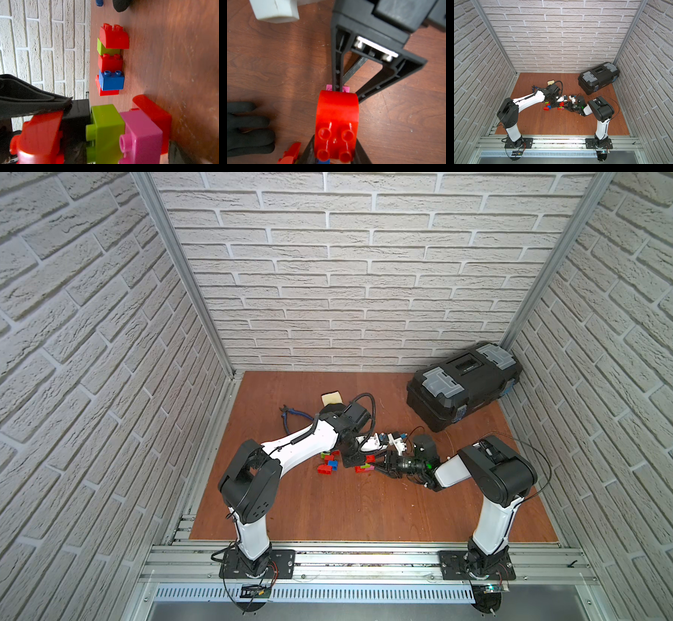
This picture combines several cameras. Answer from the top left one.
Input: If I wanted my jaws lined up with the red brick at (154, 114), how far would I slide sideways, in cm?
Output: right: 1.9 cm
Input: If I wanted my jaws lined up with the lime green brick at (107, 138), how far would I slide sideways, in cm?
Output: left: 1.5 cm
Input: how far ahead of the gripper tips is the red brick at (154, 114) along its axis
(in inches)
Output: approx. 0.8 in
